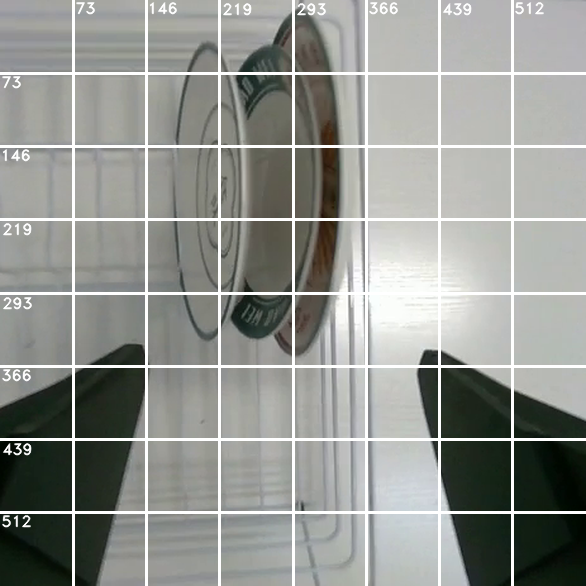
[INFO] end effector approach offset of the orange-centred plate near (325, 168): 0.120 m
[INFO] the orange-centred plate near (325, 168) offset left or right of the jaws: 0.022 m right
